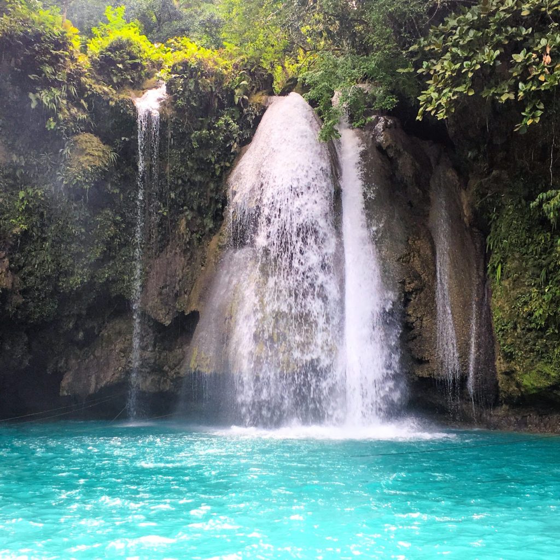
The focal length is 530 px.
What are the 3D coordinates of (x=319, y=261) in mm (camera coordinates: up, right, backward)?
(405, 877, -11633)

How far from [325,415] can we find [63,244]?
6987mm

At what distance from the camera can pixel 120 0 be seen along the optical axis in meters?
24.4

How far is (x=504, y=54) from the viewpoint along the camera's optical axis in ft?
34.0

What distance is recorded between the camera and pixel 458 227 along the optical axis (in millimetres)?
12125

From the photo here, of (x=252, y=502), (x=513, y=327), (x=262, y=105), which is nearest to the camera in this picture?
(x=252, y=502)

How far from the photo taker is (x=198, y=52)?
45.1 ft

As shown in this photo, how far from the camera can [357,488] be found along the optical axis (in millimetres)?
5863

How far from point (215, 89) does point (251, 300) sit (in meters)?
5.92

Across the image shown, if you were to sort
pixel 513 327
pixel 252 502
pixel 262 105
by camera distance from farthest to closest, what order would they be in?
pixel 262 105 → pixel 513 327 → pixel 252 502

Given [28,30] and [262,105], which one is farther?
[262,105]

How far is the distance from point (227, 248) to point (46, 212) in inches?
163

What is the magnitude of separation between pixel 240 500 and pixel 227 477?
96 cm

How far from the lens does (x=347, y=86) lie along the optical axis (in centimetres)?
1223

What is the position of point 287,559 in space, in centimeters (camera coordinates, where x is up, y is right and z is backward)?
(-211, 6, -396)

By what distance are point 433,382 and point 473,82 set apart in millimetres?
6104

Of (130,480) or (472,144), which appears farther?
(472,144)

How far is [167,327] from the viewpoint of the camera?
40.8 feet

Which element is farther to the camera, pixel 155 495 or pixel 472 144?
pixel 472 144

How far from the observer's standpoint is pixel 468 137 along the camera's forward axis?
39.2 ft

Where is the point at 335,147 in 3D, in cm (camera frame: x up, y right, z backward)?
(332, 139, -1320)

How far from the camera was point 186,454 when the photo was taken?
7773mm

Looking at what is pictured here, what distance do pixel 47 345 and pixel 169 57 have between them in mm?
8026
